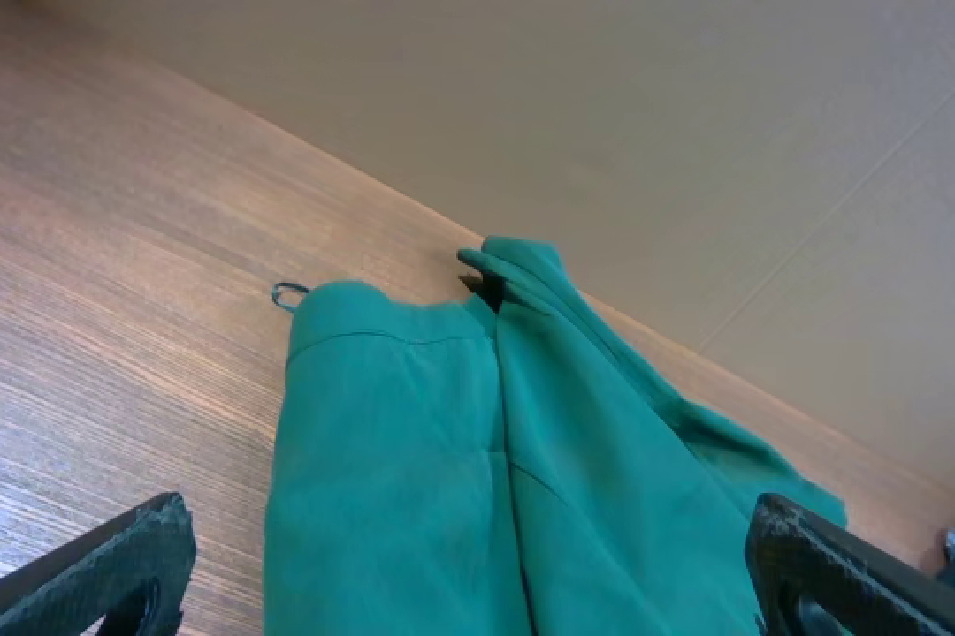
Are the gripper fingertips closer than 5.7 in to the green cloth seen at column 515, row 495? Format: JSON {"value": false}
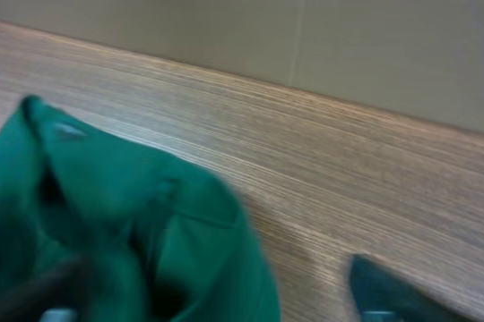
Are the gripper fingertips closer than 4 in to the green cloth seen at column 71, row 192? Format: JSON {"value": false}
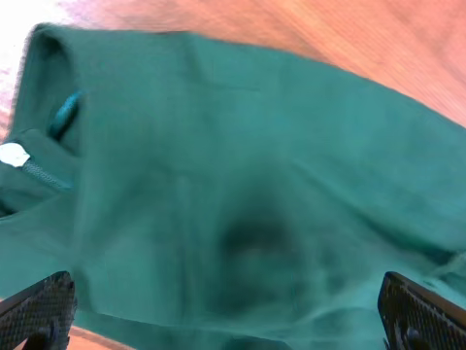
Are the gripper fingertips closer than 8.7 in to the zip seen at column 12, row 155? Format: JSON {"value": true}
